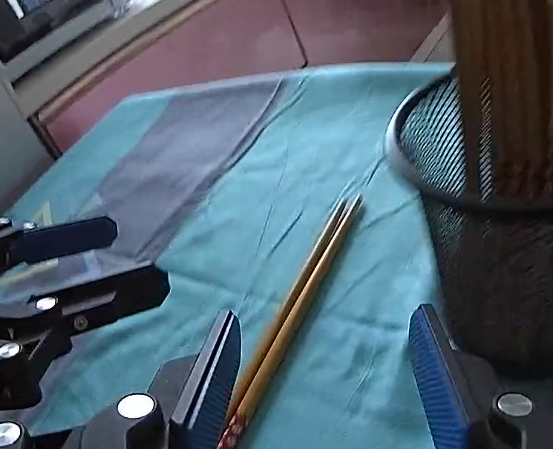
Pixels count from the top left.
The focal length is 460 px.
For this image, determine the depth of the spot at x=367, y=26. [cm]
149.6 cm
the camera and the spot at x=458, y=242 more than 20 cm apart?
no
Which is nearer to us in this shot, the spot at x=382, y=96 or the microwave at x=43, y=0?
the spot at x=382, y=96
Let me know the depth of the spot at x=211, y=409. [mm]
92 mm
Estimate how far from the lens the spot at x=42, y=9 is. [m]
0.813 m
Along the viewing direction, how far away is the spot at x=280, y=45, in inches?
45.3 in
